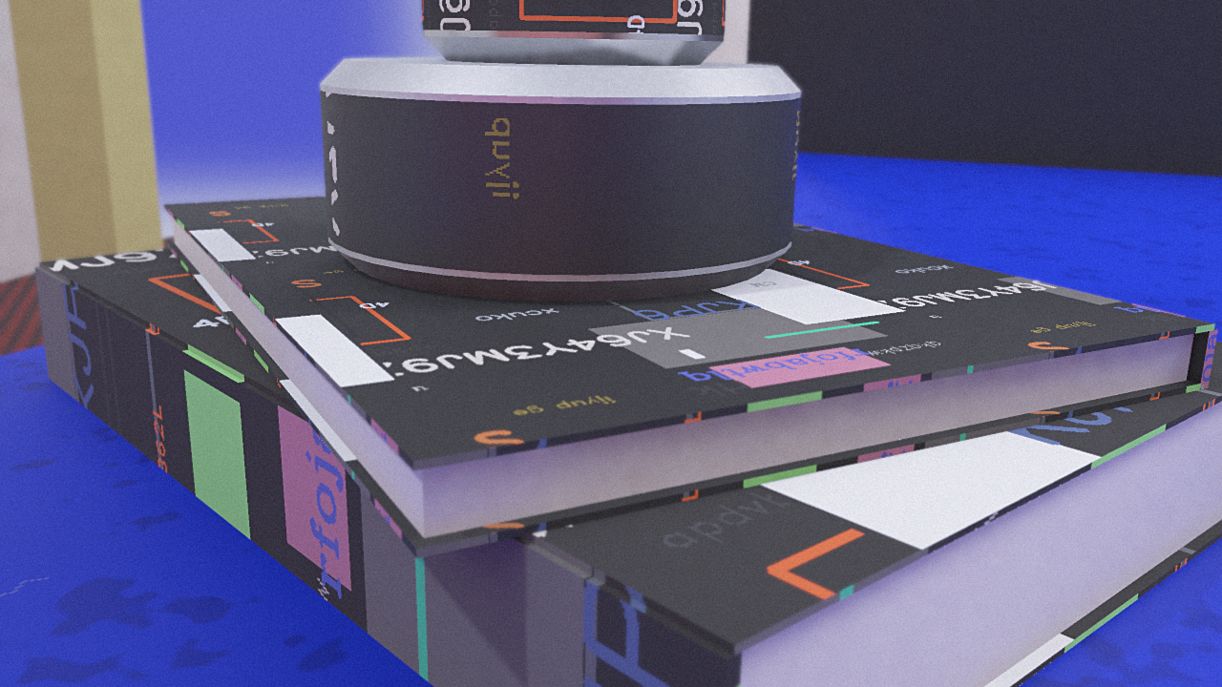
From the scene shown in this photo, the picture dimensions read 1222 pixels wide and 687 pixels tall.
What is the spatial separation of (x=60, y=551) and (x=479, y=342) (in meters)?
0.076

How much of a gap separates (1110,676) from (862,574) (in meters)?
0.053

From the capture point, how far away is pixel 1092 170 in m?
0.707

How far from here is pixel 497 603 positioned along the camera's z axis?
0.117 metres

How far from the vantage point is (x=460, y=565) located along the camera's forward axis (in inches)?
4.79

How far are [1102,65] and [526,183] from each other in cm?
64.3

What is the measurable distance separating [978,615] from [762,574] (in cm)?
3.7

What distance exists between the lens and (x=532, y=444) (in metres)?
0.109

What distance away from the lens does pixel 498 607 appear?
0.384ft

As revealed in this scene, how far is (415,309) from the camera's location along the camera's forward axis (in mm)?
161

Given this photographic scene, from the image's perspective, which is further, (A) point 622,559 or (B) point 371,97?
(B) point 371,97

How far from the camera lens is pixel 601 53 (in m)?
0.170

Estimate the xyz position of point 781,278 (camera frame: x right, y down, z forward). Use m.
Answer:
(0.029, -0.011, 0.187)

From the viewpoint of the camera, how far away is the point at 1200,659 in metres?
0.140

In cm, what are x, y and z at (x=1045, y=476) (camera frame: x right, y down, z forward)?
(5.2, 1.6, 12.9)

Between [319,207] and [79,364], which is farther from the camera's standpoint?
[319,207]

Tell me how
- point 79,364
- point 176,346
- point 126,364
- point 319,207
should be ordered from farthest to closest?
point 319,207
point 79,364
point 126,364
point 176,346
